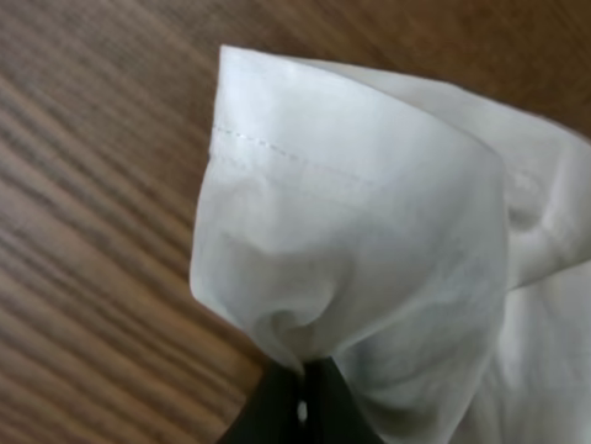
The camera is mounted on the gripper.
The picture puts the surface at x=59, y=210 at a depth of 9.0 centimeters.
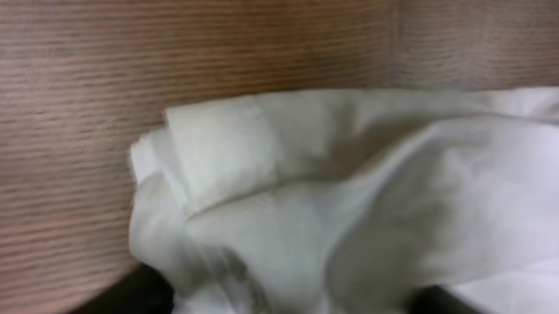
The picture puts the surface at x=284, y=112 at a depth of 9.3 centimeters.
